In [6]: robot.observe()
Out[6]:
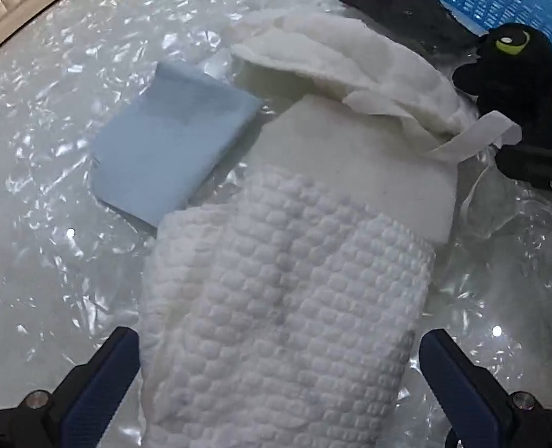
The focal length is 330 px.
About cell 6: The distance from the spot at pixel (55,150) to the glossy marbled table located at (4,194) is 4.7 centimetres.
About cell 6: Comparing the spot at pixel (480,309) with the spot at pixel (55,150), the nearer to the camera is the spot at pixel (480,309).
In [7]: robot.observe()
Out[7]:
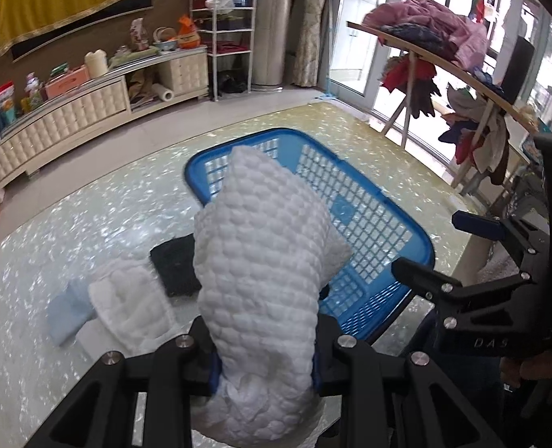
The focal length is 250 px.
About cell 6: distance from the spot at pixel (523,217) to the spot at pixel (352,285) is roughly 12.9 centimetres
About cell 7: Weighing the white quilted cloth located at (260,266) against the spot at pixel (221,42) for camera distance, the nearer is the white quilted cloth located at (260,266).
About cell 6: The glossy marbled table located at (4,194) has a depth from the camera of 15.9 centimetres.
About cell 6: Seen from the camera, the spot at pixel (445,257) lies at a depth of 14.6 centimetres.
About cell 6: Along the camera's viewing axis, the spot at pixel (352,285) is 10.8 centimetres out.
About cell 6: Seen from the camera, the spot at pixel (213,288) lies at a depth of 9.6 centimetres.
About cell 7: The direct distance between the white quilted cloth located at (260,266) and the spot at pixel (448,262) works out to 44.9 centimetres.
